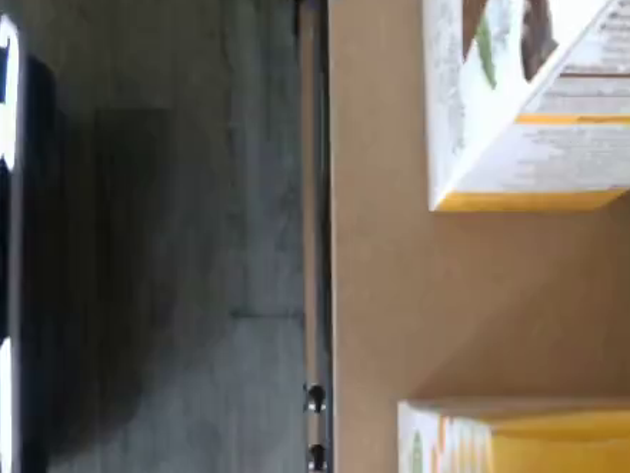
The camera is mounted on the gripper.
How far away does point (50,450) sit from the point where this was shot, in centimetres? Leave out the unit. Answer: 97.5
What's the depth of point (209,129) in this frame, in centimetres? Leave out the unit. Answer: 104.5
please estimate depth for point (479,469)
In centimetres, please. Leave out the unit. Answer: 12.6
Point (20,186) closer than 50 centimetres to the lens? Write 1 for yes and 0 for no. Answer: 0
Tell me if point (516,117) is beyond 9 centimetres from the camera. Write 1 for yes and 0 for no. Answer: 1
